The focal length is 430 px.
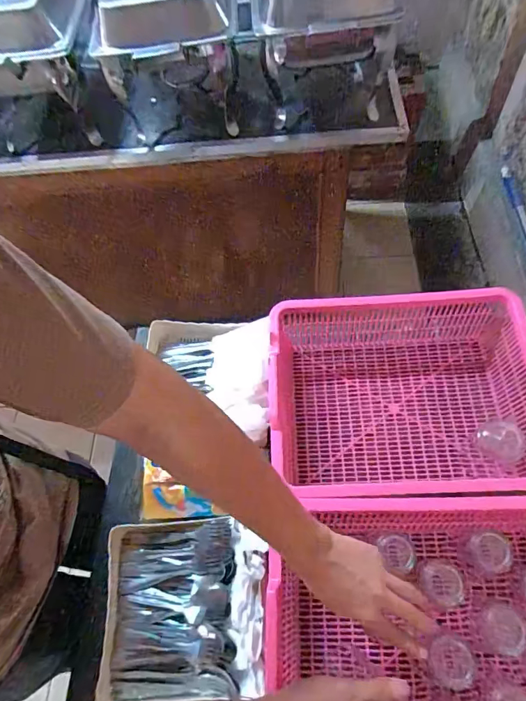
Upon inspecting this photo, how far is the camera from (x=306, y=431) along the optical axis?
0.68 meters

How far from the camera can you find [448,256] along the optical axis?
5.620 feet

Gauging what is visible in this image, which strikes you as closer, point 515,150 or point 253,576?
point 253,576

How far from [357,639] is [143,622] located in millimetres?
282

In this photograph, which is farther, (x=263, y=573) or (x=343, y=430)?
(x=343, y=430)

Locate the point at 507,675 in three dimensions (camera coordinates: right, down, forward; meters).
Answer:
(0.277, 0.368, 0.442)

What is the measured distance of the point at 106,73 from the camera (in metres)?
0.82

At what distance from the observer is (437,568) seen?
0.49 metres

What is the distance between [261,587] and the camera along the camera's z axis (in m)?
0.53

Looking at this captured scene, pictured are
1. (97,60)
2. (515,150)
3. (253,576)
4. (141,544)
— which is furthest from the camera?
(515,150)

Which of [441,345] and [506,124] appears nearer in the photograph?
[441,345]

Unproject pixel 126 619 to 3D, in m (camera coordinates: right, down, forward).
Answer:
(-0.182, 0.370, 0.561)

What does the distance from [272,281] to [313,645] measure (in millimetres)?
892

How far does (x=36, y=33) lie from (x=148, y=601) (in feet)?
3.22

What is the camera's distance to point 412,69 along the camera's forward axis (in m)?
1.45

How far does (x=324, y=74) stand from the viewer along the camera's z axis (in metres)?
0.89

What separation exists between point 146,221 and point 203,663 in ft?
3.12

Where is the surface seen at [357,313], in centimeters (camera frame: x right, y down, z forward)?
(15.6, -5.3, 68.6)

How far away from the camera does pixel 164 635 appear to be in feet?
1.75

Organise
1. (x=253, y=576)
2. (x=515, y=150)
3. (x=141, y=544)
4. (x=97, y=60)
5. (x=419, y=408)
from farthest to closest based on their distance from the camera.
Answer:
(x=515, y=150)
(x=97, y=60)
(x=419, y=408)
(x=141, y=544)
(x=253, y=576)

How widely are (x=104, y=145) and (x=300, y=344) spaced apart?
614 mm

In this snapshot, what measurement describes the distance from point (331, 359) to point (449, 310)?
0.673ft

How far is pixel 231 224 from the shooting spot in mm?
1083
